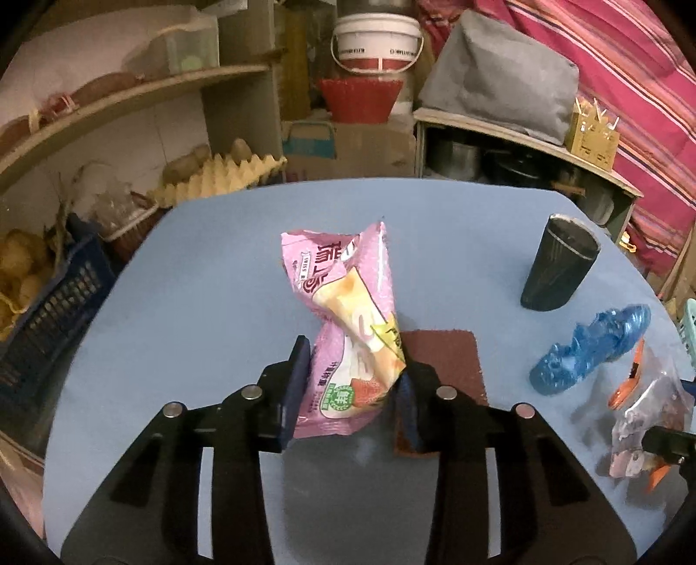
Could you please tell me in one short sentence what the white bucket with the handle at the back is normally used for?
It is normally used for holding or carrying things such as liquids.
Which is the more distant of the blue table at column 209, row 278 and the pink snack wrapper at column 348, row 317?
The blue table is more distant.
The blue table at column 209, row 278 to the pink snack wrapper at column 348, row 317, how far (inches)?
That's roughly 7.6 in.
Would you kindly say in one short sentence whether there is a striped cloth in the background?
Yes, there is a striped cloth in the background.
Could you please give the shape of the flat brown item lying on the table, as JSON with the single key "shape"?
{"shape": "rectangular"}
